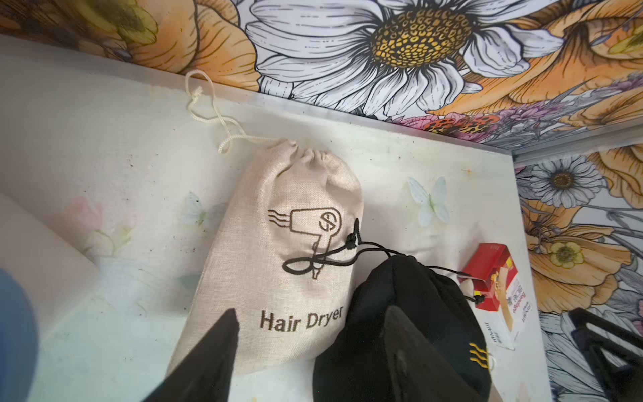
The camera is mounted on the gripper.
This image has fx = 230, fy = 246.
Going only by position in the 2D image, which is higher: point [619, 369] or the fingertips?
In the 2D image, the fingertips appear higher than point [619, 369].
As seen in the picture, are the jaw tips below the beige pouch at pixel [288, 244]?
Yes.
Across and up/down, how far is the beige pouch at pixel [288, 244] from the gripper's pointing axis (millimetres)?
Shift 23 mm to the left and 38 mm down.
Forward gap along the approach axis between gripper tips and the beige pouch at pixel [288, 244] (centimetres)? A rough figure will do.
Roughly 10 cm.
